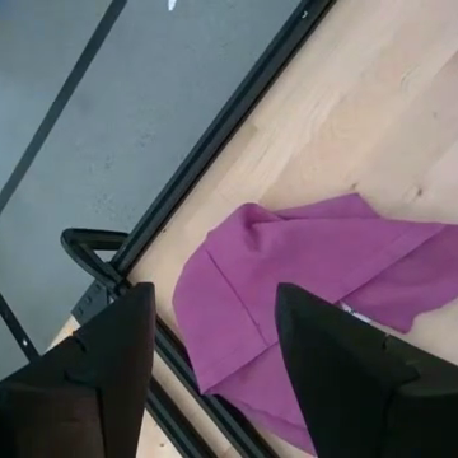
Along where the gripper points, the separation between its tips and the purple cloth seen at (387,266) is 7.8 inches.
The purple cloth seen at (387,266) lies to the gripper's right.
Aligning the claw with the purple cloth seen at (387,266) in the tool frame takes 6.0 inches to the right and 3.1 inches down.
